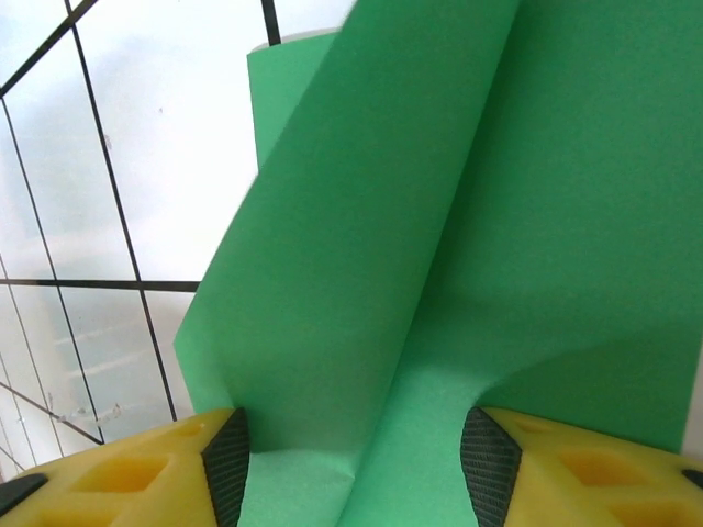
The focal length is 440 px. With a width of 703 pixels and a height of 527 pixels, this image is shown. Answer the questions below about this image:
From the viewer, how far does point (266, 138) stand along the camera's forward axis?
0.358 ft

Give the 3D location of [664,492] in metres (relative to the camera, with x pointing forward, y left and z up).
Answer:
(0.058, -0.042, -0.030)

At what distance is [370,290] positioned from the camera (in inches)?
3.56

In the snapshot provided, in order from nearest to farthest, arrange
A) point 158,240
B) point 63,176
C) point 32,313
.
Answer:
point 158,240
point 63,176
point 32,313

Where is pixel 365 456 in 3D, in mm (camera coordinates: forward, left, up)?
(110, -4, -48)

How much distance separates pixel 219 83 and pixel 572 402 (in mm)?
112

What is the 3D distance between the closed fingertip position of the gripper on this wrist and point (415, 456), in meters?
0.019

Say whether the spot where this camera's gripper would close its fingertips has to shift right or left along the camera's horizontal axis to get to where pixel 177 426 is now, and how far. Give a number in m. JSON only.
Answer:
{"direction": "left", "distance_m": 0.034}

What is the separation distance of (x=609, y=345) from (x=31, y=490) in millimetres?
91

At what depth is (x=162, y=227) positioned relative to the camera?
0.152 m

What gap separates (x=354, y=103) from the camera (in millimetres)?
81

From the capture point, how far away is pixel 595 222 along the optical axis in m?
0.069

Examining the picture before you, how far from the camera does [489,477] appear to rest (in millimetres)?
86

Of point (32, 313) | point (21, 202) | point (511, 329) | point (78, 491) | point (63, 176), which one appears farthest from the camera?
point (32, 313)

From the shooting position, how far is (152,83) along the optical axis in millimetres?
135

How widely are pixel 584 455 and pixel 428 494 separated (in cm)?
4.6

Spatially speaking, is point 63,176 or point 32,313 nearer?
point 63,176

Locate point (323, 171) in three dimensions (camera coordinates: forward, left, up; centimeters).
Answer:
(8.6, 0.5, 1.9)

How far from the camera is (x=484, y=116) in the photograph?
76 millimetres

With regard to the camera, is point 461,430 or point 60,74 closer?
point 461,430

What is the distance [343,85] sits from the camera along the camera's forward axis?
0.081 metres

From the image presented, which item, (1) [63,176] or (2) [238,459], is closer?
(2) [238,459]

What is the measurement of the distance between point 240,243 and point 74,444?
295 mm

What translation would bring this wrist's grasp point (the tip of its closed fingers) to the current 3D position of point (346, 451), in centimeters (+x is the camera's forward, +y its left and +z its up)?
(1.4, 0.3, -1.1)

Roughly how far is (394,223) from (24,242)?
0.873ft

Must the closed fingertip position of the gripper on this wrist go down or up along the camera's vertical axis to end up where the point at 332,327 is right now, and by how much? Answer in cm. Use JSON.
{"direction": "up", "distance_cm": 2.2}

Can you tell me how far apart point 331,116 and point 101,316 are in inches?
7.07
